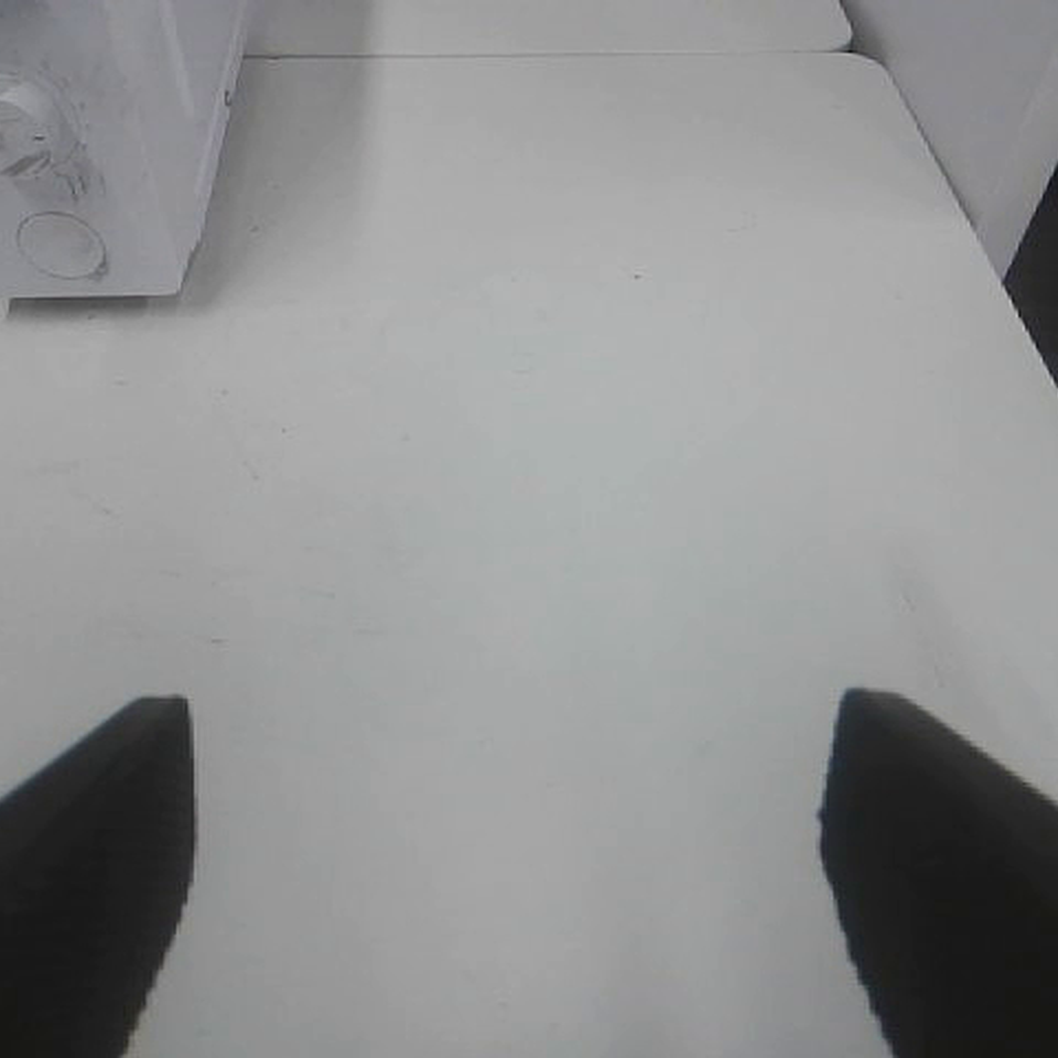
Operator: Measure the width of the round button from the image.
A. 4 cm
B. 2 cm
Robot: A
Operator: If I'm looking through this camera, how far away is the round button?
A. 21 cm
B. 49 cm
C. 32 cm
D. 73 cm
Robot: B
